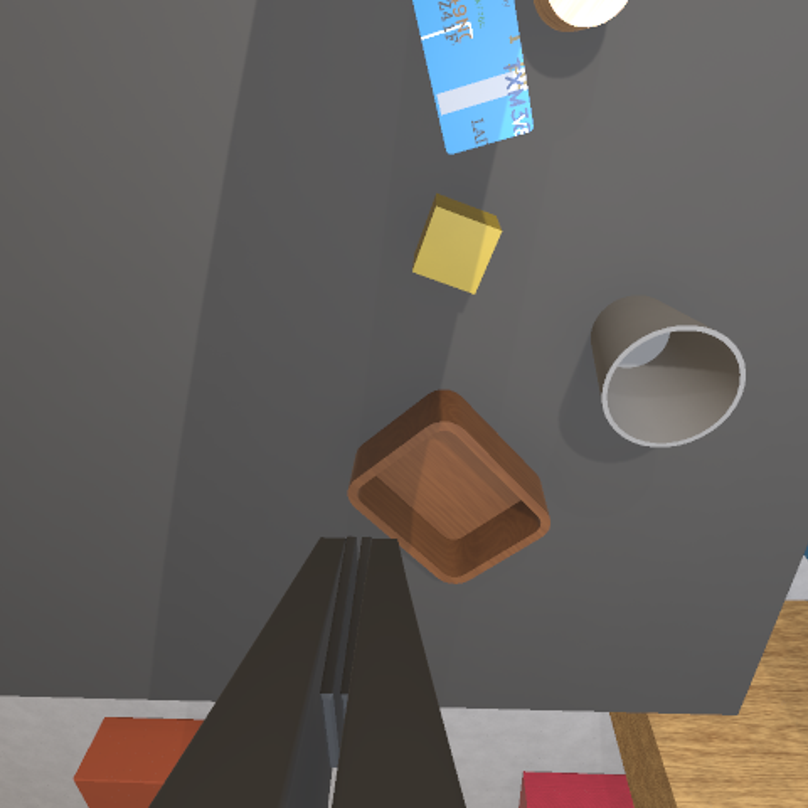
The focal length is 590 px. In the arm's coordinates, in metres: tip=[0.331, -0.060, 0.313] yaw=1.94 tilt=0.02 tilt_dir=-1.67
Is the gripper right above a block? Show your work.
Block: at (457, 244)
Going straight down, the gripper lands at: (416, 214)
Error right in the picture ≈ 0.026 m
Error up in the picture ≈ -0.009 m
Picture right, in the arm's axes = (cos(yaw), sin(yaw)) = (cos(1.94), sin(1.94)) = (-0.361, 0.933)
Picture up, in the arm's axes = (-sin(yaw), cos(yaw)) = (-0.933, -0.361)
Move = error right * picture right + error up * picture up = 0.026 * (-0.361, 0.933) + (-0.009) * (-0.933, -0.361) = (-0.001, 0.028) m
Target = tip + move = (0.331, -0.060) + (-0.001, 0.028) = (0.330, -0.032) m
Distance to move = sqrt((-0.001)^2 + 0.028^2) = 0.028 m
Lined up (within 0.02 m)? 0.028 >= 0.02, so no
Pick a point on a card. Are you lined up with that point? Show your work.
Card: at (475, 69)
Going straight down, the gripper lands at: (416, 214)
Error right in the picture ≈ 0.034 m
Error up in the picture ≈ 0.082 m
Picture right, in the arm's axes = (cos(yaw), sin(yaw)) = (cos(1.94), sin(1.94)) = (-0.361, 0.933)
Picture up, in the arm's axes = (-sin(yaw), cos(yaw)) = (-0.933, -0.361)
Move = error right * picture right + error up * picture up = 0.034 * (-0.361, 0.933) + 0.082 * (-0.933, -0.361) = (-0.089, 0.002) m
Target = tip + move = (0.331, -0.060) + (-0.089, 0.002) = (0.242, -0.058) m
Distance to move = sqrt((-0.089)^2 + 0.002^2) = 0.089 m
Lined up (within 0.02 m)? 0.089 >= 0.02, so no
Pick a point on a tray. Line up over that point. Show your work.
Tray: at (448, 489)
Going straight down, the gripper lands at: (416, 214)
Error right in the picture ≈ 0.028 m
Error up in the picture ≈ -0.222 m
Picture right, in the arm's axes = (cos(yaw), sin(yaw)) = (cos(1.94), sin(1.94)) = (-0.361, 0.933)
Picture up, in the arm's axes = (-sin(yaw), cos(yaw)) = (-0.933, -0.361)
Move = error right * picture right + error up * picture up = 0.028 * (-0.361, 0.933) + (-0.222) * (-0.933, -0.361) = (0.197, 0.106) m
Target = tip + move = (0.331, -0.060) + (0.197, 0.106) = (0.528, 0.046) m
Distance to move = sqrt(0.197^2 + 0.106^2) = 0.224 m
Lined up before moving (within 0.02 m)? 0.224 >= 0.02, so no
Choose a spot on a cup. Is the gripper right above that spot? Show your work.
Cup: at (664, 372)
Going straight down, the gripper lands at: (416, 214)
Error right in the picture ≈ 0.173 m
Error up in the picture ≈ -0.100 m
Picture right, in the arm's axes = (cos(yaw), sin(yaw)) = (cos(1.94), sin(1.94)) = (-0.361, 0.933)
Picture up, in the arm's axes = (-sin(yaw), cos(yaw)) = (-0.933, -0.361)
Move = error right * picture right + error up * picture up = 0.173 * (-0.361, 0.933) + (-0.100) * (-0.933, -0.361) = (0.031, 0.198) m
Target = tip + move = (0.331, -0.060) + (0.031, 0.198) = (0.362, 0.138) m
Distance to move = sqrt(0.031^2 + 0.198^2) = 0.200 m
Lined up (within 0.02 m)? 0.200 >= 0.02, so no
